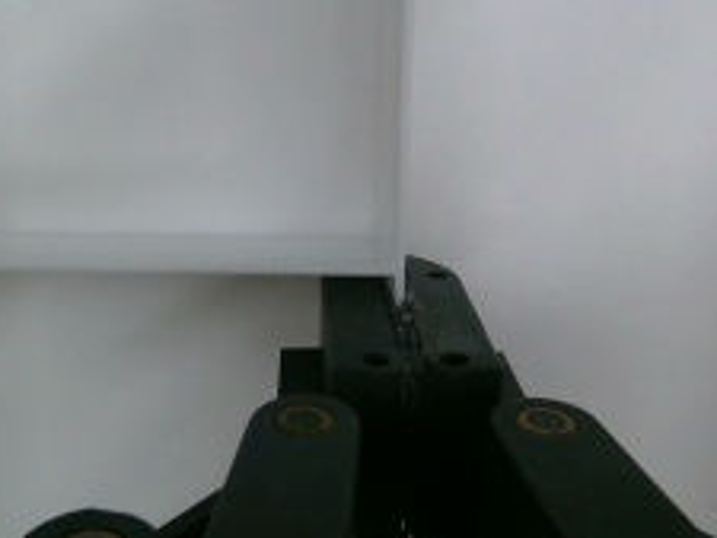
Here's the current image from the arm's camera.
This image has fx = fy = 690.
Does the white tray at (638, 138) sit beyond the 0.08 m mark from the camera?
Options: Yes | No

Yes

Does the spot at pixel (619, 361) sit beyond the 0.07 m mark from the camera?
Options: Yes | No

Yes

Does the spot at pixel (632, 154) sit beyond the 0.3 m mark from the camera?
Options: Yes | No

No

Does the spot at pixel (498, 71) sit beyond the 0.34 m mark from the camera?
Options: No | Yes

No

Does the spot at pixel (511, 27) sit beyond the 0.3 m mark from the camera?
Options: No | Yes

No

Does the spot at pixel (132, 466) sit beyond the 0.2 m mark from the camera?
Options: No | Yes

No

